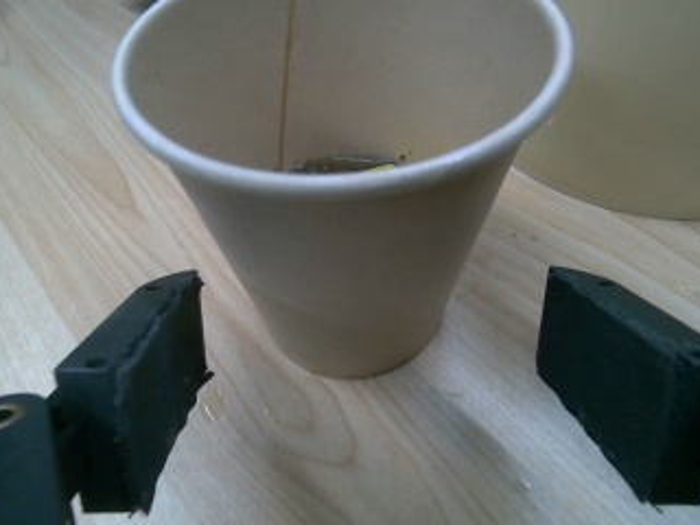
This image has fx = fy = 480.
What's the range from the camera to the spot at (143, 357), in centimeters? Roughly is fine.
Roughly 6 cm.
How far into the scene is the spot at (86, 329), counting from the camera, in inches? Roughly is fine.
Roughly 6 in.
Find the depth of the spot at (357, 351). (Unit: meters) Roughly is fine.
Roughly 0.11 m.
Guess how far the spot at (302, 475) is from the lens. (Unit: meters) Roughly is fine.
Roughly 0.12 m.
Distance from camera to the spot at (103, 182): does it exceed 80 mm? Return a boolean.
True
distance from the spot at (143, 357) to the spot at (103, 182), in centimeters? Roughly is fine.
Roughly 14 cm.
